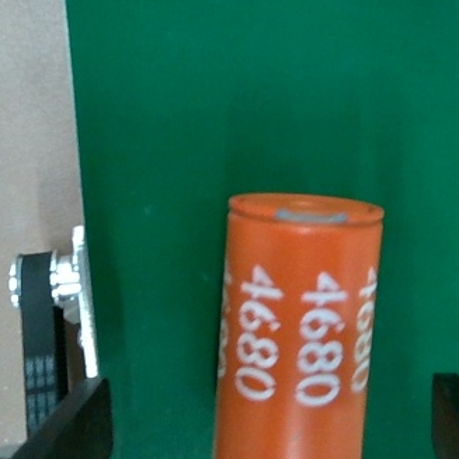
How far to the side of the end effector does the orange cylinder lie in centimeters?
0.8 cm right
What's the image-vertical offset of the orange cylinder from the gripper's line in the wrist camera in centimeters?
1.9 cm up
